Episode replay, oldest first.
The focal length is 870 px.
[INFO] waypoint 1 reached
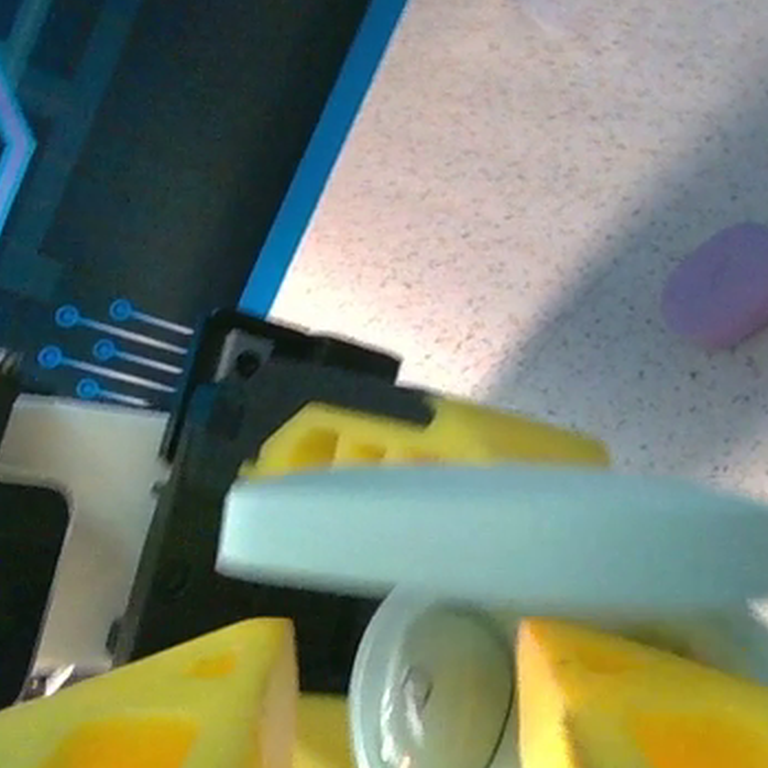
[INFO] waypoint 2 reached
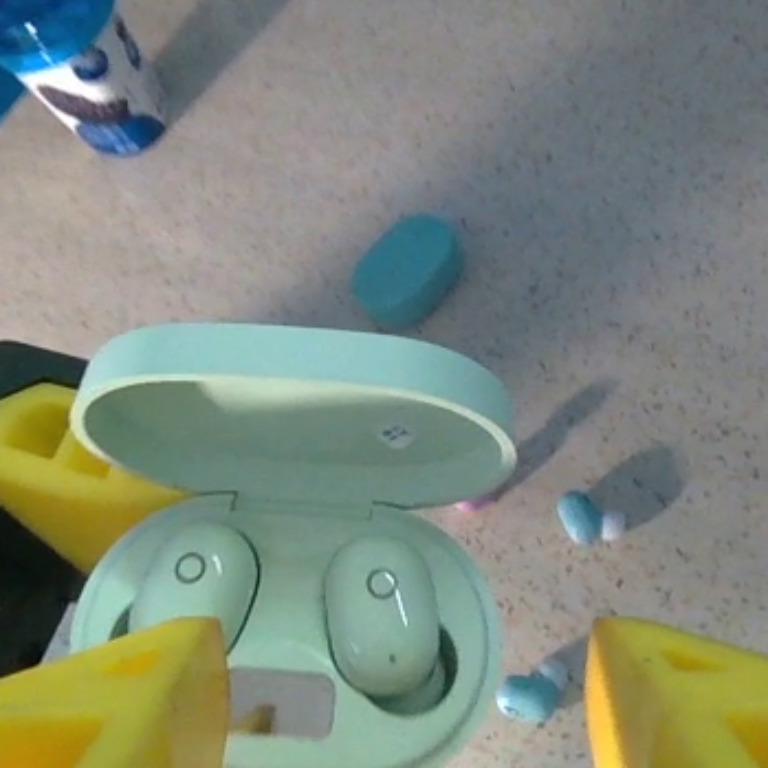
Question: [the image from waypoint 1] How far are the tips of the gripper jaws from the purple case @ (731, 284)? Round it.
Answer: The purple case @ (731, 284) is 31 cm away.

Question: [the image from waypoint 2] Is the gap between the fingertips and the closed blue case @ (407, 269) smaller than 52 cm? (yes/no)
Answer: yes

